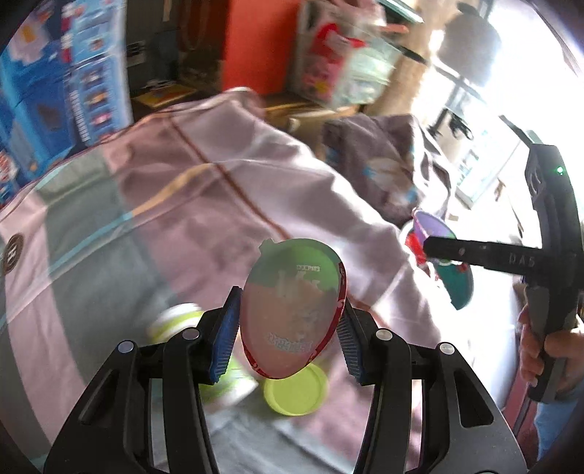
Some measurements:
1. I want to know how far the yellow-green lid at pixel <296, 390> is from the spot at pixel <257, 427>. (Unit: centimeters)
5.3 centimeters
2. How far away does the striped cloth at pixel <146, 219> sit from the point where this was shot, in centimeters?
25.4 centimeters
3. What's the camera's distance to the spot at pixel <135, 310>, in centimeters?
18.8 centimeters
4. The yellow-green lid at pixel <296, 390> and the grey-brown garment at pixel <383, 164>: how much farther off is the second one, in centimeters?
28.2 centimeters
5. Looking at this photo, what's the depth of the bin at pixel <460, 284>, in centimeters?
40.7 centimeters
